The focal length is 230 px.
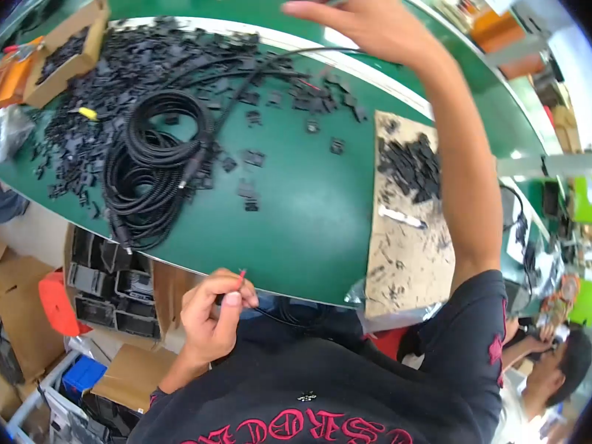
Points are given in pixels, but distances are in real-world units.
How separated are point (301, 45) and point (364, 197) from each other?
0.298 metres

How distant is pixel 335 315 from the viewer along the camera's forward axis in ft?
1.462

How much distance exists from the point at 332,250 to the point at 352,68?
33.5 cm

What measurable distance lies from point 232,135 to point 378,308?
38.9 centimetres

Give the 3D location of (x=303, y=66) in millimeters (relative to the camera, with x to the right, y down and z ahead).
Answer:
(14, -255, 310)

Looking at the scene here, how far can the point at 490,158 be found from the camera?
0.162m

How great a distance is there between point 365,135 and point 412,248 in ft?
0.732

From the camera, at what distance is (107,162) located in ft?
0.782

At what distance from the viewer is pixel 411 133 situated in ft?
1.211

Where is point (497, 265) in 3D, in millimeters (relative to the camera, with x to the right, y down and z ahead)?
(249, 53, 194)

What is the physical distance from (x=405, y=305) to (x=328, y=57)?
49.7cm

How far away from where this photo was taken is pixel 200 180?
12.24 inches

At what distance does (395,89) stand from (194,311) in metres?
0.491

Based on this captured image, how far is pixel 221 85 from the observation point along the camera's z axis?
0.298 m

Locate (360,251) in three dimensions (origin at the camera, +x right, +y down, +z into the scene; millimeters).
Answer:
(110, 50, 374)

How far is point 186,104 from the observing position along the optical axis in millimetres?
290

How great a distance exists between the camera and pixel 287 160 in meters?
0.338

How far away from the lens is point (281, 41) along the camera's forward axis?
311 millimetres
